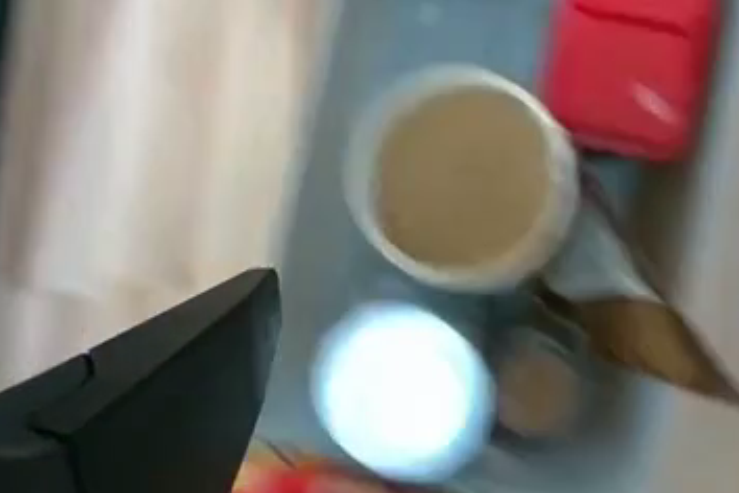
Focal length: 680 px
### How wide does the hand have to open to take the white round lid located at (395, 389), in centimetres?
About 5.0 centimetres across.

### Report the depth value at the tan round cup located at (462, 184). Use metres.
0.179 metres or so.

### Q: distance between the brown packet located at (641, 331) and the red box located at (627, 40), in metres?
It's about 0.087 metres.

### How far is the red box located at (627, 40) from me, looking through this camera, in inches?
Maybe 8.1 inches.

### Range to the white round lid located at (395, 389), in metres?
I'd estimate 0.178 metres.

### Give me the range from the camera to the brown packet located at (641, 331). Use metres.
It's roughly 0.201 metres from the lens.

